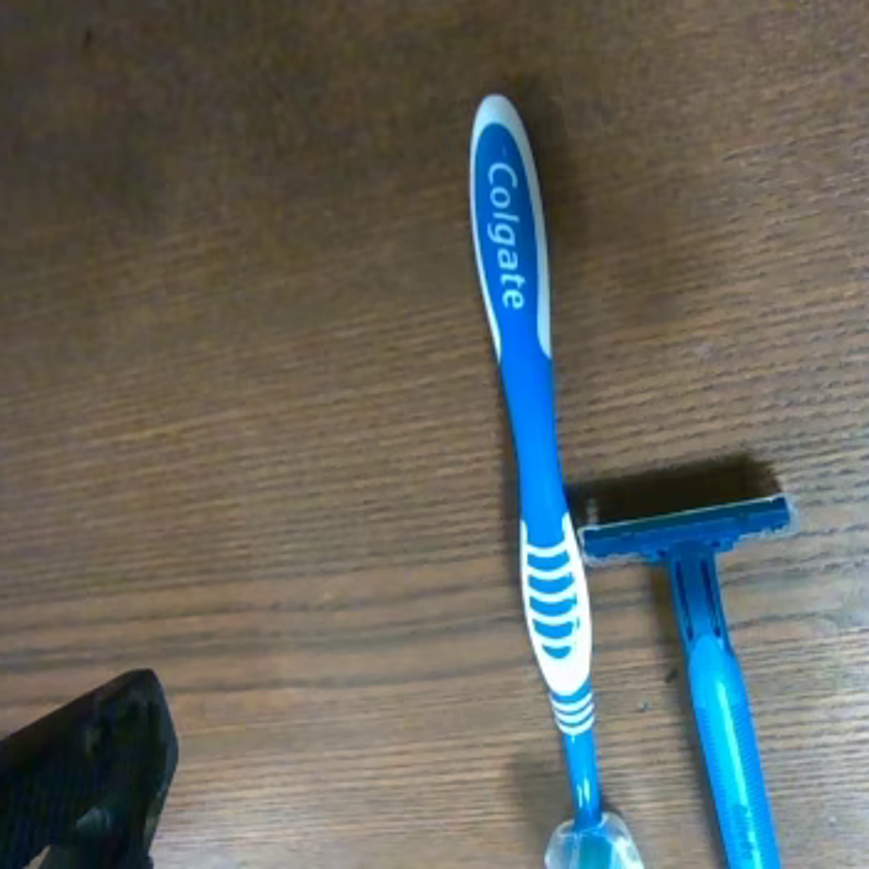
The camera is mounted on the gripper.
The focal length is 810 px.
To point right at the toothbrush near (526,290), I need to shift 0.6cm left and 3.1cm up.
